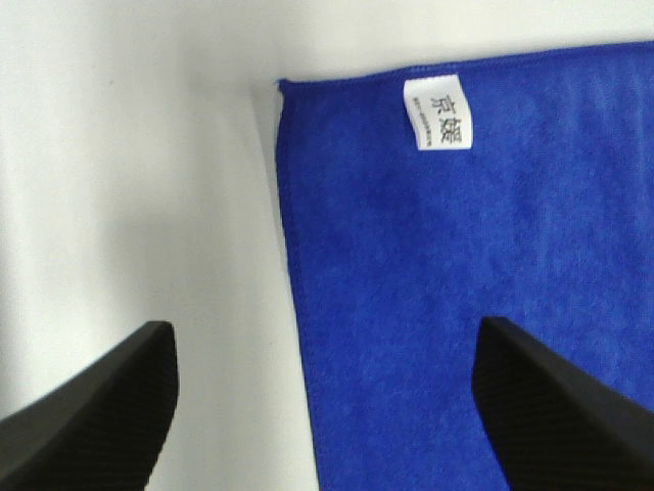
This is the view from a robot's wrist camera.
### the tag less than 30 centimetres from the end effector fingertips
yes

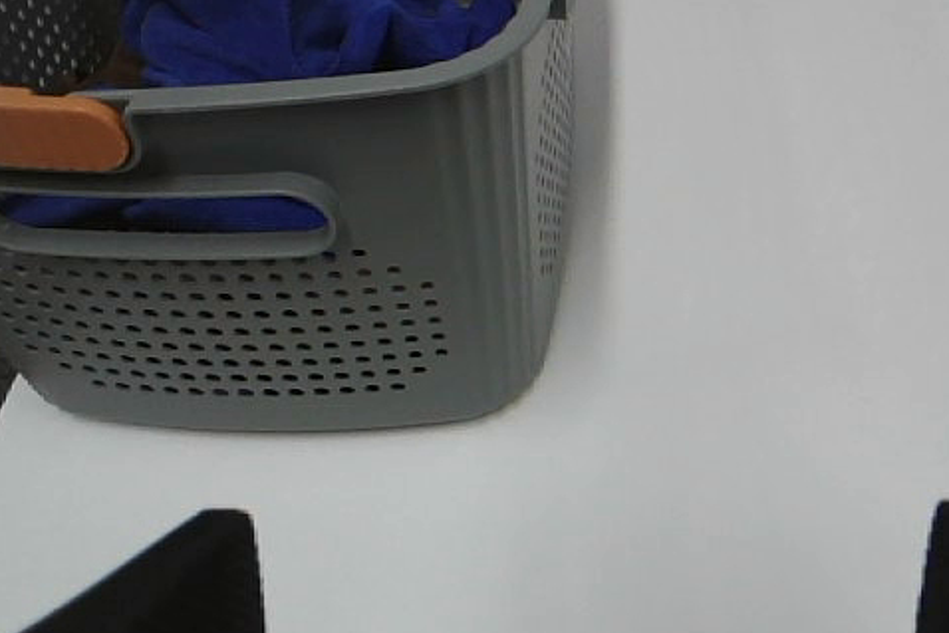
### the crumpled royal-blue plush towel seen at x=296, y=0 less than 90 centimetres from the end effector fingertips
yes

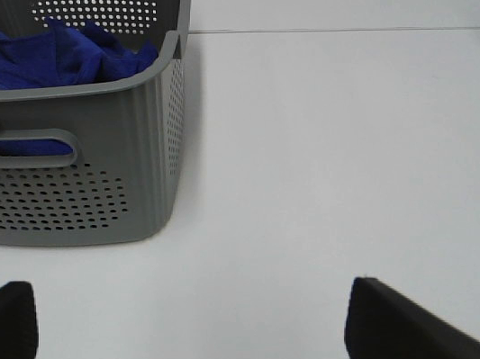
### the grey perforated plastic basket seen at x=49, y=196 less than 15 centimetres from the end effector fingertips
no

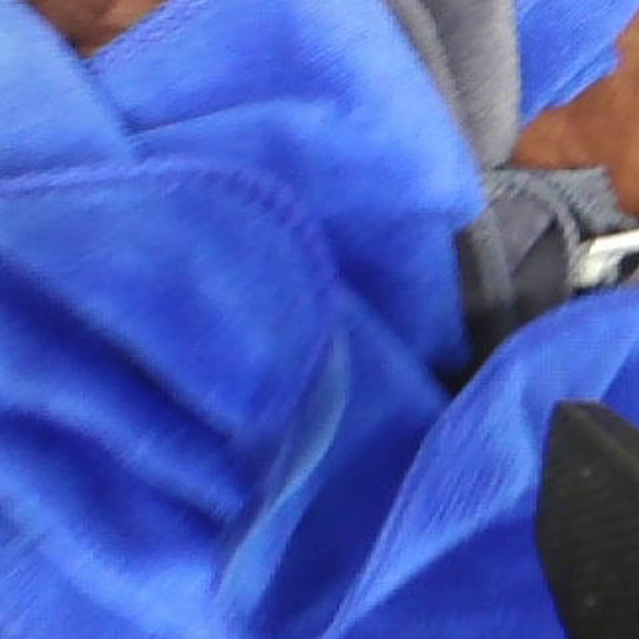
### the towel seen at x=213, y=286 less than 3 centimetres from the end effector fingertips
no

